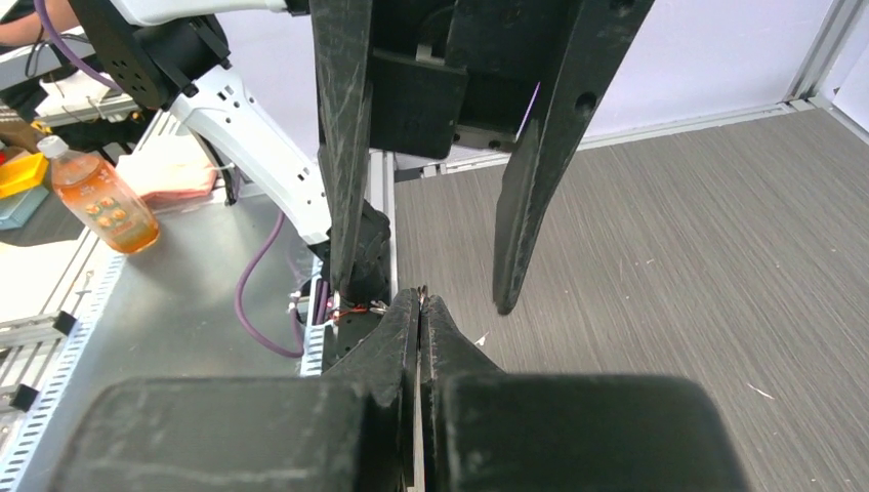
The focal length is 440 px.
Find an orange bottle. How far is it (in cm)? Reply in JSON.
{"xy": [97, 197], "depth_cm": 65.7}
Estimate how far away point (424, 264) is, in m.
0.633
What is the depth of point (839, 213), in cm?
57.7
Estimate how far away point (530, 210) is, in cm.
15.8
